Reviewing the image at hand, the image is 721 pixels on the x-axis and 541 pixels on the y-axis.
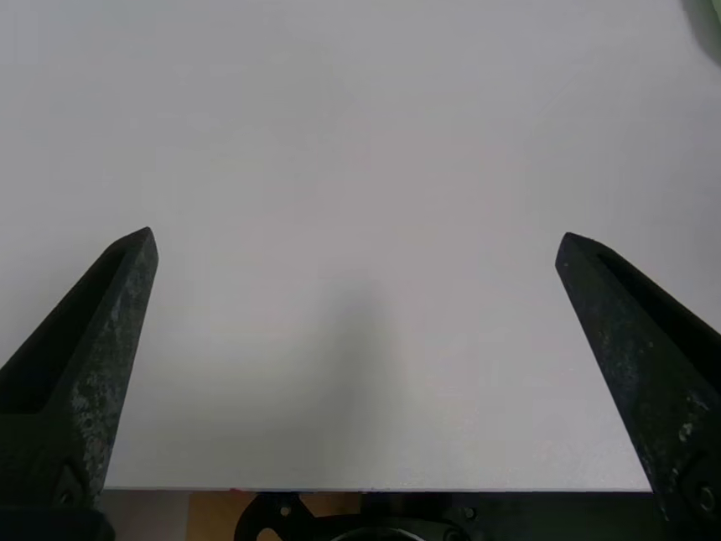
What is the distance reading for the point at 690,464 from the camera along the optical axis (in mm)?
85

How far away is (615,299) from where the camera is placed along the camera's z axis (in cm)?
10.3

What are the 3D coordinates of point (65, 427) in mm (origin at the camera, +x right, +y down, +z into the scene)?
(-41, 22, 72)

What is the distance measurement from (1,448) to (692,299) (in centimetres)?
23.5

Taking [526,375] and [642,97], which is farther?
[642,97]

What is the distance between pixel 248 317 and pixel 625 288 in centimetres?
14.8

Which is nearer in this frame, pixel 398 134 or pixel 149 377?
pixel 149 377

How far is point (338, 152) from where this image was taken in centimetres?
24.7

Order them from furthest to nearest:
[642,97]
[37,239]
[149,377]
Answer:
1. [642,97]
2. [37,239]
3. [149,377]

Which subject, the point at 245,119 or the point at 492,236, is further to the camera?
the point at 245,119

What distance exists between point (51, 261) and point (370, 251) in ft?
0.458

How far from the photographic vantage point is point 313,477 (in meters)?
0.195

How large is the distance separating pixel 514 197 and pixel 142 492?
0.192m

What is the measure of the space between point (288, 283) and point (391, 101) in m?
0.102

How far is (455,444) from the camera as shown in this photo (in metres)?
0.200

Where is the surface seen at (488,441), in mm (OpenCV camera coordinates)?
(46, 62, 201)

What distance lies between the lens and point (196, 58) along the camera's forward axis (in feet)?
0.880

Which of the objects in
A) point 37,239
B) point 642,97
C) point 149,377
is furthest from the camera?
point 642,97

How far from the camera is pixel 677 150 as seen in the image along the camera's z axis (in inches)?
9.70

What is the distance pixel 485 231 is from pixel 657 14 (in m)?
0.152

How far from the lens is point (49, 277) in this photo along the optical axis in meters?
0.224

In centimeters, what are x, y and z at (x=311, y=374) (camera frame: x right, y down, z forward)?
(-1.9, 4.0, 20.9)

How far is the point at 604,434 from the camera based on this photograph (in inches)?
7.94
